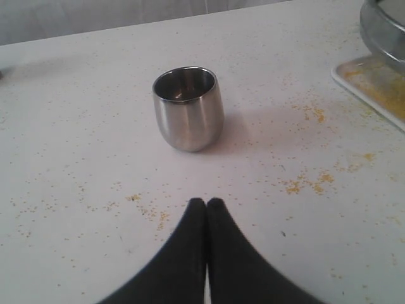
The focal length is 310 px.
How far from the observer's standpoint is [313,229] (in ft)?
0.868

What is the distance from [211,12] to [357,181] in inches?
22.86

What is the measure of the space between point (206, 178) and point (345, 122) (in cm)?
17.6

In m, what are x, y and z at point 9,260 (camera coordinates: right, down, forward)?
(-0.170, 0.108, 0.278)

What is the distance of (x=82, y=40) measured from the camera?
2.116 ft

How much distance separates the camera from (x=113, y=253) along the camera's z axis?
0.272 m

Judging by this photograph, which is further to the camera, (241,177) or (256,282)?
(241,177)

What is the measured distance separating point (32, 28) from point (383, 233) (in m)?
0.824

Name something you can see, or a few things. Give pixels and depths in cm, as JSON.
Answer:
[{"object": "tray", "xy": [373, 85], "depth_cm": 40.2}, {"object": "steel cup", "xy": [188, 107], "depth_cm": 30.4}]

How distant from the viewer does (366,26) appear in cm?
33.2

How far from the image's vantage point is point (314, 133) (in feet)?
1.157

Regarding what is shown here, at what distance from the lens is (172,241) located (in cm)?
8.5

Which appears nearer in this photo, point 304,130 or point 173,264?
point 173,264

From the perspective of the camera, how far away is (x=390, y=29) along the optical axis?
29.5cm

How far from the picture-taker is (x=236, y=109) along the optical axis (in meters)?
0.404

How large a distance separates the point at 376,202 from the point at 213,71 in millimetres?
294

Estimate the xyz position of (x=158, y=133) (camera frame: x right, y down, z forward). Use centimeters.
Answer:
(-5.3, -0.5, 38.4)

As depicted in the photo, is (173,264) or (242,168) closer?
(173,264)
